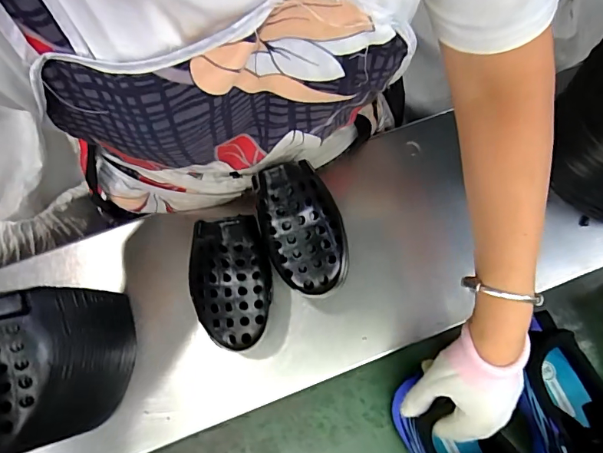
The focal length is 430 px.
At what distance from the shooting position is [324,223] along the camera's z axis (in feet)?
1.324

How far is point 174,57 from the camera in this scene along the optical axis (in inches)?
8.90

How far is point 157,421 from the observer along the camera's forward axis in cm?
43.5

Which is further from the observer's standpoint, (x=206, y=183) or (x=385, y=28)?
(x=206, y=183)

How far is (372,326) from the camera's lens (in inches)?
18.18

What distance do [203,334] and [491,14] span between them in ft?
1.260

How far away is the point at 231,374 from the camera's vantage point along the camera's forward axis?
44.8 cm

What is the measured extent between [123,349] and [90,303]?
0.065m

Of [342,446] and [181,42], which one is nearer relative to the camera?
[181,42]

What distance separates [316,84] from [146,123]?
11.4 centimetres

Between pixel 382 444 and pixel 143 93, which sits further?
pixel 382 444

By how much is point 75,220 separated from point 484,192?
66.0 cm

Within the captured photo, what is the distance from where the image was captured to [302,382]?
441 mm

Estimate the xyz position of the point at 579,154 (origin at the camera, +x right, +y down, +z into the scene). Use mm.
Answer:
(288, -74, 443)

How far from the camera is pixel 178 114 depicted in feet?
0.851

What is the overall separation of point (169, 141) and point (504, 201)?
259mm

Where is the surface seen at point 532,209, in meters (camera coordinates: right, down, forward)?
(0.182, -0.013, 0.336)

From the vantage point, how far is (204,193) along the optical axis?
0.461m

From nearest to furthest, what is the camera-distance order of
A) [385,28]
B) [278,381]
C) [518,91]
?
1. [385,28]
2. [518,91]
3. [278,381]

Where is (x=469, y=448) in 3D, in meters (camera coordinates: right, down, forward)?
(0.176, 0.232, 0.448)

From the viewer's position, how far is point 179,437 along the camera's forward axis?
440mm

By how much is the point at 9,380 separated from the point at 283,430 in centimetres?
25.9

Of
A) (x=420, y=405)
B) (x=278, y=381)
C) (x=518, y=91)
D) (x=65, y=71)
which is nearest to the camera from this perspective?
(x=65, y=71)
